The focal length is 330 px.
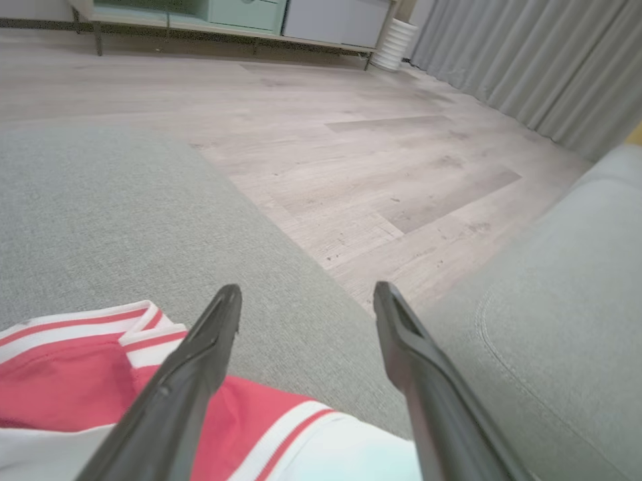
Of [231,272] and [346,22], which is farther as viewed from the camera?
[346,22]

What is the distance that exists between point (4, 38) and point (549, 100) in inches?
141.71

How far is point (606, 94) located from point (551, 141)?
1.534 feet

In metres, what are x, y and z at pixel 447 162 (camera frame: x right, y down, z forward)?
(0.627, -0.389, 1.711)

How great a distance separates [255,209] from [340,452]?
0.27m

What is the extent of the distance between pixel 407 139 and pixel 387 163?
0.40 metres

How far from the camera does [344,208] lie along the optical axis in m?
1.10

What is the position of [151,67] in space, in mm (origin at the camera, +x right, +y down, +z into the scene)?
(-779, -798, 1515)

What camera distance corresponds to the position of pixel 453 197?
1.41 m

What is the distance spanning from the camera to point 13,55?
3.998ft

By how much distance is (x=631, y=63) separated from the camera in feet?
8.11

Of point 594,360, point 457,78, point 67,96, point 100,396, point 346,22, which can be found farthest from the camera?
point 457,78

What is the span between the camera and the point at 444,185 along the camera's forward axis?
4.861 feet

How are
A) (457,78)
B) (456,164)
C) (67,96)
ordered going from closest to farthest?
1. (67,96)
2. (456,164)
3. (457,78)

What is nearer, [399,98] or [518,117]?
[399,98]

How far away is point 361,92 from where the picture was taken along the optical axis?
2.21 meters

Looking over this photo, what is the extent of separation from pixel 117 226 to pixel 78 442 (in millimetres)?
180

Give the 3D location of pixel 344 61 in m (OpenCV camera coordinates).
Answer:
(0.186, -1.433, 2.761)

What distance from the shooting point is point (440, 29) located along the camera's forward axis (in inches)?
130.65

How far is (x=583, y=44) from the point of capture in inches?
103.74

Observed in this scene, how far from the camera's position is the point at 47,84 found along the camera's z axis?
113.3cm

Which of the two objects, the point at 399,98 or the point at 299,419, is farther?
the point at 399,98

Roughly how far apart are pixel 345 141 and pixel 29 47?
1389mm
